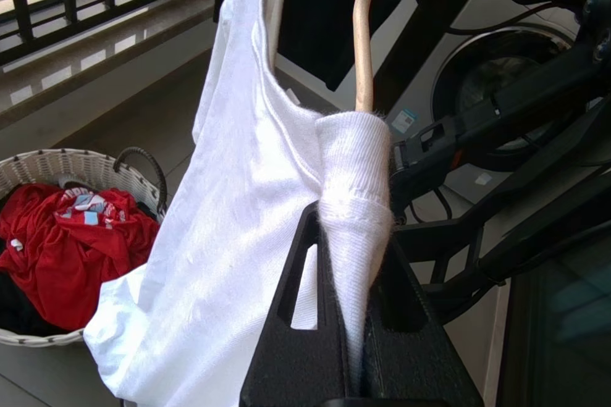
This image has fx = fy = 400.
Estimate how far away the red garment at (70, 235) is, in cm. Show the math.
True size ≈ 23.8 cm
Edge pixels: (20, 288), (116, 189)
Size in pixels = sqrt((116 - 20)^2 + (288 - 189)^2) = 138 px
Depth = focal length * true size / size in pixels = 400 * 23.8 / 138 = 69.0 cm
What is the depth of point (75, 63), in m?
0.974
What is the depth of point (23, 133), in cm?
91.5
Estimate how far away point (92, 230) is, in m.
0.689
